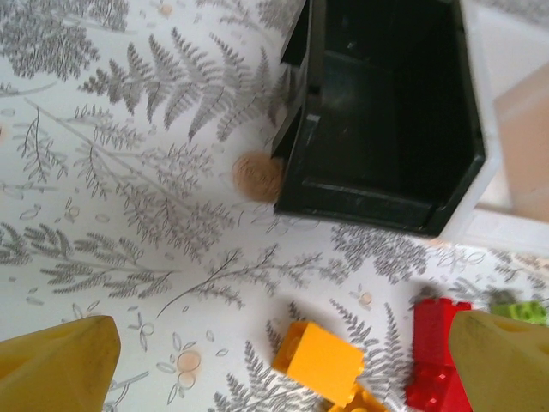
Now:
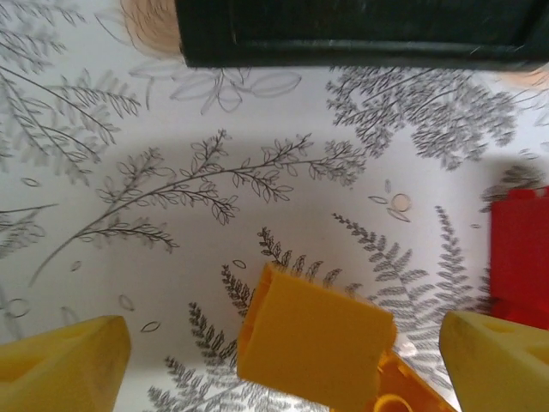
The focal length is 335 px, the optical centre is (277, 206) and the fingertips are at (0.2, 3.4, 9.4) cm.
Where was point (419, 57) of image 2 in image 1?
[380, 226]
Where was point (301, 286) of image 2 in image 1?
[320, 330]
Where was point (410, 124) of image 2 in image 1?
[373, 255]
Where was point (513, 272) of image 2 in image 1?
[424, 344]
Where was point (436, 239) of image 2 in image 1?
[384, 322]
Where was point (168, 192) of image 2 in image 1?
[243, 273]
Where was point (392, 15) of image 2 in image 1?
[370, 208]
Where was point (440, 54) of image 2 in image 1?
[390, 226]
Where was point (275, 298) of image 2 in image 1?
[308, 334]
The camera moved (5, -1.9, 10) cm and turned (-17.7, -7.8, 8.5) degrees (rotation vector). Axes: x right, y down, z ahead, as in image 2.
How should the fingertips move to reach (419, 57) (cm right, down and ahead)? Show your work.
In image 1: (380, 226)
Lens distortion: small
Corrected for the turn = (380, 226) rotated by (17.7, 7.8, -8.5) degrees = (432, 98)
Shift in y = 98 - 57 = 41 px
Pixels from centre = 98 - 206 = -108 px
Depth = (focal length × move down - pixels from centre × move ahead) / shift = (335 × (-1.9) - (-108) × 10) / 41 = (-636.5 - (-1080)) / 41 = 443.5 / 41 = 10.8 cm
Right of the camera = (x - centre x) × depth / focal length = (419 - 277) × 10.8 / 335 = 4.6 cm
Down from the camera = (y - centre y) × depth / focal length = (57 - 206) × 10.8 / 335 = -4.8 cm
From the fingertips = (right, down, depth) - fingertips = (4.6, -4.8, 10.8) - (0.2, 3.4, 9.4) = (4.4, -8.2, 1.4) cm
Is that point where the fingertips would close? no
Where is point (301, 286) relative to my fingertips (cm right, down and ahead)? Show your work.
In image 1: (320, 330)
Lens distortion: small
Corrected for the turn = (320, 330) rotated by (17.7, 7.8, -8.5) degrees = (374, 213)
Shift in x = 374 - 301 = 73 px
Pixels from centre = 374 - 277 = 97 px
Depth = (focal length × move right - pixels from centre × move ahead) / shift = (335 × 5 - 97 × 10) / 73 = (1675 - 970) / 73 = 705 / 73 = 9.7 cm
Right of the camera = (x - centre x) × depth / focal length = (301 - 277) × 9.7 / 335 = 0.7 cm
Down from the camera = (y - centre y) × depth / focal length = (286 - 206) × 9.7 / 335 = 2.3 cm
From the fingertips = (right, down, depth) - fingertips = (0.7, 2.3, 9.7) - (0.2, 3.4, 9.4) = (0.5, -1.1, 0.3) cm
Is that point where the fingertips would close? maybe
